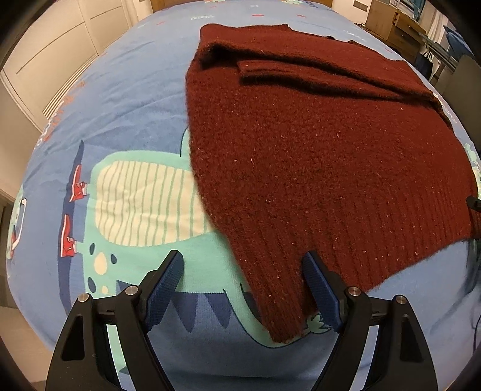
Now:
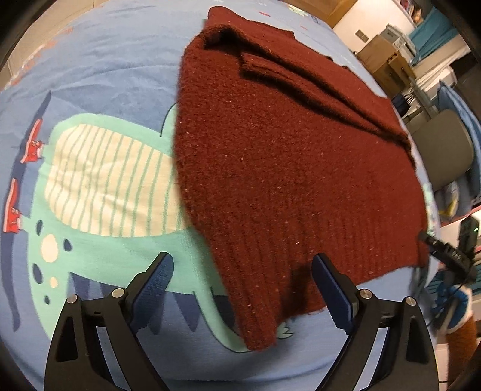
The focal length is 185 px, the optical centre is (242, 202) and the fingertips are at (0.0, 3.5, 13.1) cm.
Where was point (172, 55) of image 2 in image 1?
[177, 84]
